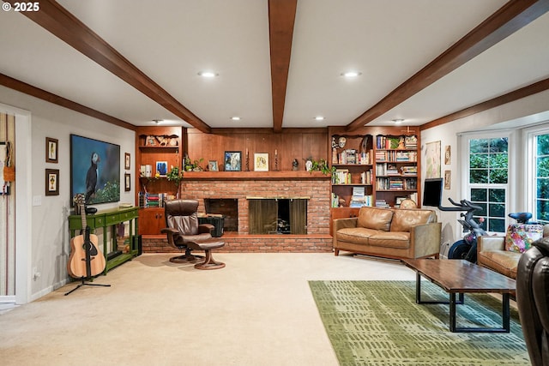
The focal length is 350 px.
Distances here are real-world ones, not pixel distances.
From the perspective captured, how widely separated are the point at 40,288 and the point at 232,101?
330 centimetres

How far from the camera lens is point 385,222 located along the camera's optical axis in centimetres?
628

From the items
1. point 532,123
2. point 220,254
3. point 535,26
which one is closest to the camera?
point 535,26

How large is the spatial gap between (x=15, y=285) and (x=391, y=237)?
5128 mm

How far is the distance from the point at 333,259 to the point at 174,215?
2855mm

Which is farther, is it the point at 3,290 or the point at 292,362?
the point at 3,290

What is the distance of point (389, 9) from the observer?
222 centimetres

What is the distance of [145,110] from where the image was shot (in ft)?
17.5

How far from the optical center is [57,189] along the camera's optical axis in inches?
174

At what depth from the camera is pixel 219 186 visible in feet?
23.2

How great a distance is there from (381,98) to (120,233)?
4719 mm

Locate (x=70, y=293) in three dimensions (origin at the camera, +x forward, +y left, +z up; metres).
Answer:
(4.16, 2.42, -1.32)

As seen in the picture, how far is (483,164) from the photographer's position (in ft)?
18.1

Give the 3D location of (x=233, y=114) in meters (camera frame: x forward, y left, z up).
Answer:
(5.80, 0.68, 1.14)

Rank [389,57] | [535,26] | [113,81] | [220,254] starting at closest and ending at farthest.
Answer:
[535,26] → [389,57] → [113,81] → [220,254]

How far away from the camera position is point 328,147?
23.6 ft

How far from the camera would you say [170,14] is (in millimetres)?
2285

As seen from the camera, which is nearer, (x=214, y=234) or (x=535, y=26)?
(x=535, y=26)

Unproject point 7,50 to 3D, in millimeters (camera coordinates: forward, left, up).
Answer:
(2869, 2193, 1091)

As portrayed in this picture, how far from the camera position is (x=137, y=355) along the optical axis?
8.68ft

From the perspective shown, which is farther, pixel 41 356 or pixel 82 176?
pixel 82 176

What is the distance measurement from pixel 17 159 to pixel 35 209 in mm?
601

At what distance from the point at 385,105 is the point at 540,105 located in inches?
66.4
